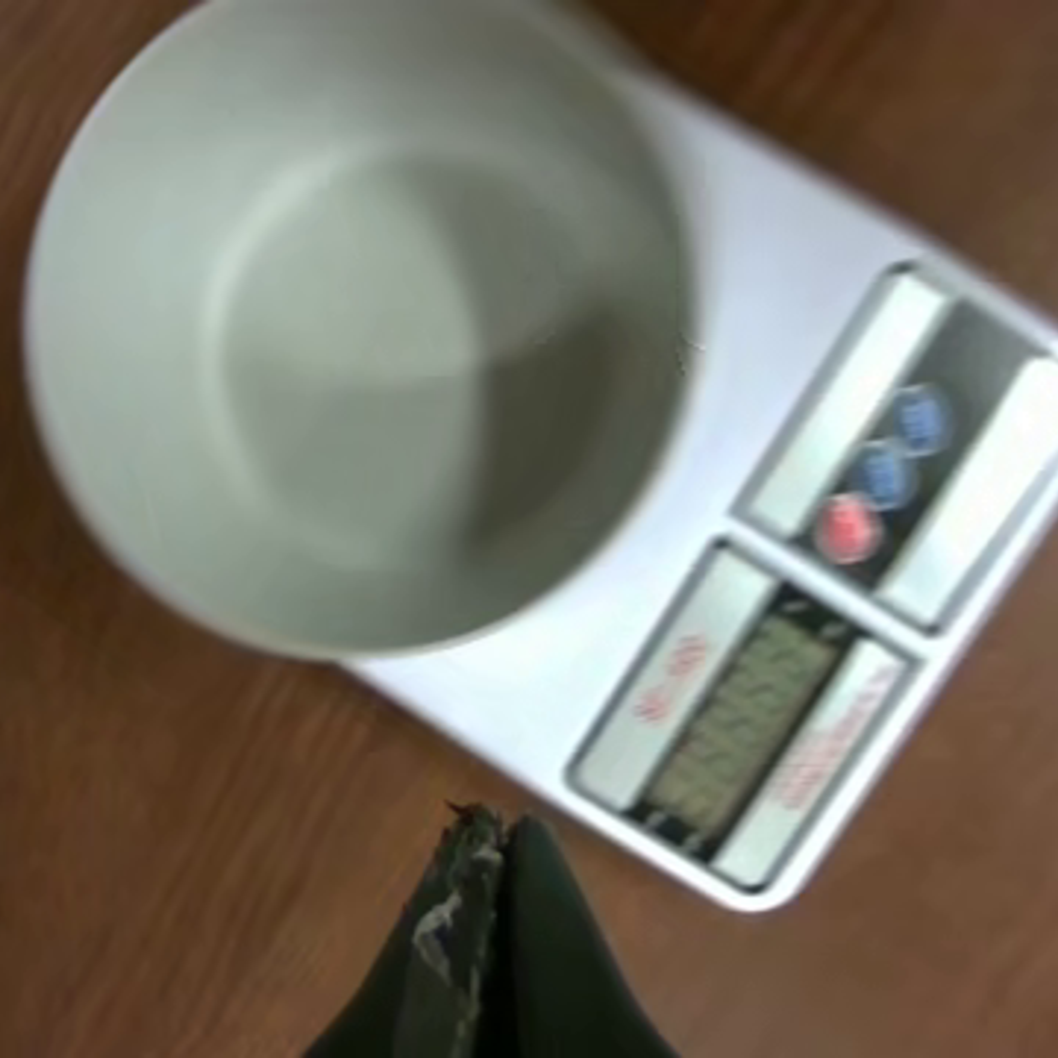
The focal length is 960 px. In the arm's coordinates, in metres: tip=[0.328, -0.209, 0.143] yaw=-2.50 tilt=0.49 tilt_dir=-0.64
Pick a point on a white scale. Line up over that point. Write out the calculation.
White scale: pixel (703, 692)
Going straight down, the gripper lands at: (598, 683)
Error right in the picture ≈ 0.024 m
Error up in the picture ≈ -0.002 m
Picture right, in the arm's axes = (cos(yaw), sin(yaw)) = (cos(-2.50), sin(-2.50)) = (-0.801, -0.598)
Picture up, in the arm's axes = (-sin(yaw), cos(yaw)) = (0.598, -0.801)
Move = error right × picture right + error up × picture up = 0.024 × (-0.801, -0.598) + (-0.002) × (0.598, -0.801) = (-0.020, -0.013) m
New position = tip + move = (0.328, -0.209) + (-0.020, -0.013) = (0.308, -0.222) m
Length of the move = √((-0.020)² + (-0.013)²) = 0.024 m
Lined up before moving (within 0.02 m)? 0.024 ≥ 0.02, so no
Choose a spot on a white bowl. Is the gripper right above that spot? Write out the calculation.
White bowl: pixel (362, 298)
Going straight down, the gripper lands at: (598, 683)
Error right in the picture ≈ -0.050 m
Error up in the picture ≈ 0.085 m
Picture right, in the arm's axes = (cos(yaw), sin(yaw)) = (cos(-2.50), sin(-2.50)) = (-0.801, -0.598)
Picture up, in the arm's axes = (-sin(yaw), cos(yaw)) = (0.598, -0.801)
Move = error right × picture right + error up × picture up = -0.050 × (-0.801, -0.598) + 0.085 × (0.598, -0.801) = (0.091, -0.038) m
New position = tip + move = (0.328, -0.209) + (0.091, -0.038) = (0.419, -0.247) m
Length of the move = √(0.091² + (-0.038)²) = 0.099 m
Lined up (within 0.02 m)? 0.099 ≥ 0.02, so no
